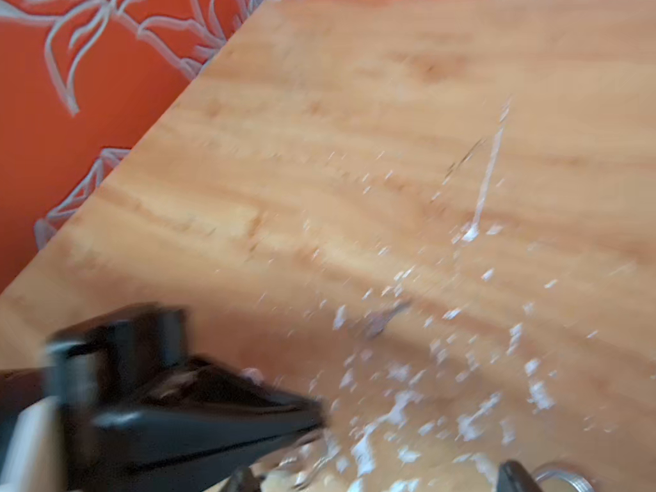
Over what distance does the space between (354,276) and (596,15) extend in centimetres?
40.5

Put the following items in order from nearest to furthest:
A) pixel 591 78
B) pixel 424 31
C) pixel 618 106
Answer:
1. pixel 618 106
2. pixel 591 78
3. pixel 424 31

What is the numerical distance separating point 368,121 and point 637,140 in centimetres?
28.9

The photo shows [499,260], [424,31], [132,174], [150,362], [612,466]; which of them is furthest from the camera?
[132,174]

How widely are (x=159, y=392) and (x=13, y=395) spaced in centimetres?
6.3

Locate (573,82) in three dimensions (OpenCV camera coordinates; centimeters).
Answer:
(26.2, -16.4, 42.7)

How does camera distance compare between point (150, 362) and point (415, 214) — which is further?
point (415, 214)

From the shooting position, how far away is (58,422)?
182mm

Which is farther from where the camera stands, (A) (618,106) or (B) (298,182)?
(B) (298,182)

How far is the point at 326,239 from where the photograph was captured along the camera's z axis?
452 millimetres

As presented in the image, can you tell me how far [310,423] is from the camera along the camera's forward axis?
0.20 metres

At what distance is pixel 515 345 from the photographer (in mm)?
316

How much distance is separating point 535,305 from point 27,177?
699 millimetres

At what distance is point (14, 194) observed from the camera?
2.193 ft

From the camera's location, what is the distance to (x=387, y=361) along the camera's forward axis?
1.162ft

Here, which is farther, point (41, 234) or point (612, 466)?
point (41, 234)

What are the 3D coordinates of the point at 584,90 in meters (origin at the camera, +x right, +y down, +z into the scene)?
(0.268, -0.152, 0.415)

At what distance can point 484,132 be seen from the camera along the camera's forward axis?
440 mm

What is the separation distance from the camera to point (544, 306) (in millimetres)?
322

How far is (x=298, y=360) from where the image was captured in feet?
1.28

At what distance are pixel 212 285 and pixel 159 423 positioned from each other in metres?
0.31

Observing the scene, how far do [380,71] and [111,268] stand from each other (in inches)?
16.38

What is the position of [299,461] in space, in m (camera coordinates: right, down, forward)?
(-0.020, 0.156, 0.342)
